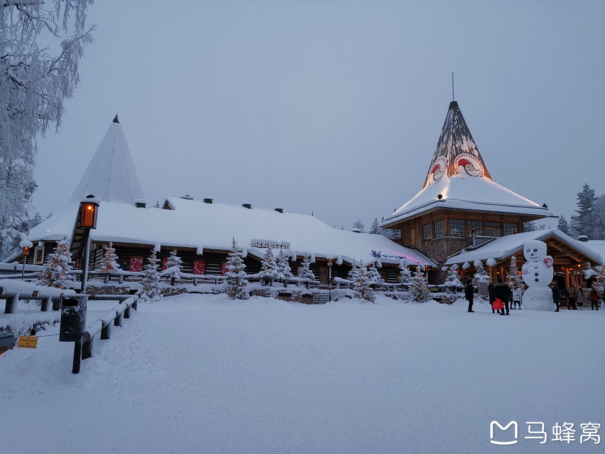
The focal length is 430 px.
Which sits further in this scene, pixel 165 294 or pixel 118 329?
pixel 165 294

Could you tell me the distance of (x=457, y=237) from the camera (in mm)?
32188

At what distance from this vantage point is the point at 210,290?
68.7 feet

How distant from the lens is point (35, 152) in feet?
27.2

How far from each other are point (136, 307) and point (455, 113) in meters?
33.3

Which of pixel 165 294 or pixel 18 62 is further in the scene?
pixel 165 294

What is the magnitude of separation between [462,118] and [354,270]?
20.1 metres

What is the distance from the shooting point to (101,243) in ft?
75.5

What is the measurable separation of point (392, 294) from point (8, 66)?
2135 cm

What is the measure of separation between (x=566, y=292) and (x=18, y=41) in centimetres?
2727

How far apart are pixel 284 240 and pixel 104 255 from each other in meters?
10.9

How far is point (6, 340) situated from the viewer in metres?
6.12

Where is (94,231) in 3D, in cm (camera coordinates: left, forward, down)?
(1103, 2300, 24)

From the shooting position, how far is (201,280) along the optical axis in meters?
24.7

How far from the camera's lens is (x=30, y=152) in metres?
8.16

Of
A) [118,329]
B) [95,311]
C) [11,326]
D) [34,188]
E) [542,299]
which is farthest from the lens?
[34,188]

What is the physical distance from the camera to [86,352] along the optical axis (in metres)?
6.44

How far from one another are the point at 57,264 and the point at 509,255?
24.5m

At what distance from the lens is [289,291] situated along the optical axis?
21.0 metres

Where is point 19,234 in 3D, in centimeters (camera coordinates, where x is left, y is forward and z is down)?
(2025, 3108, 54)

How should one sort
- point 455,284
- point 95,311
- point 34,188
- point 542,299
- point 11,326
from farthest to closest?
point 34,188 → point 455,284 → point 542,299 → point 95,311 → point 11,326

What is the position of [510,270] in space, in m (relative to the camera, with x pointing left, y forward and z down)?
(-13.00, 27.20, 2.73)

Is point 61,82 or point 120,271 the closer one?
point 61,82
